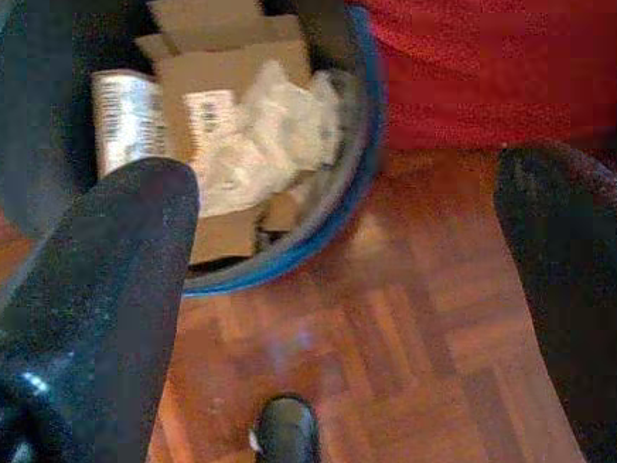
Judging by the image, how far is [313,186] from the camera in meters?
0.522

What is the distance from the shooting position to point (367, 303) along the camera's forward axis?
2.218 feet

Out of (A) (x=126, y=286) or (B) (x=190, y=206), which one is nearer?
(A) (x=126, y=286)

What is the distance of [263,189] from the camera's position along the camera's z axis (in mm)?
523

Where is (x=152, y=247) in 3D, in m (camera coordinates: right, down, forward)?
(-0.019, 0.002, 0.072)

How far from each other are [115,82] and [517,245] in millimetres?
525

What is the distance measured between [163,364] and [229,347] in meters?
0.613

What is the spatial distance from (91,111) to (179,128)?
0.093 m

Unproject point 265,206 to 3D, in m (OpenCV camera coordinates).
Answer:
(-0.039, -0.024, 0.526)

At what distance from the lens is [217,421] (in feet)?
2.208

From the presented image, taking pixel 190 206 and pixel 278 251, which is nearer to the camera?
pixel 190 206

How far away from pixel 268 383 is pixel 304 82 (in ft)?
1.145

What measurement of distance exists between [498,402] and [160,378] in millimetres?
645

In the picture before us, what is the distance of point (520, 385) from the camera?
65.0cm

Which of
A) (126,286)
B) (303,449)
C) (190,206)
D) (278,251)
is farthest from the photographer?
(303,449)

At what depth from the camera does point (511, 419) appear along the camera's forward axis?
2.129 ft

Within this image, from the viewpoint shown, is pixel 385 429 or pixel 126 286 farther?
pixel 385 429

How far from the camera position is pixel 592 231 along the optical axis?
6.9cm

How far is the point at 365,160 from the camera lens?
0.485 metres

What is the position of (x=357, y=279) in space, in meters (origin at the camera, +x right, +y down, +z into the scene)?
(0.058, 0.056, 0.679)

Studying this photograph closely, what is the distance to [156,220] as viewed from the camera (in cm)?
7.6

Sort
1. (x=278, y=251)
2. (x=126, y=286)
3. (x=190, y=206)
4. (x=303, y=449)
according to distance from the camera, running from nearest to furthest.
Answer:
(x=126, y=286)
(x=190, y=206)
(x=278, y=251)
(x=303, y=449)
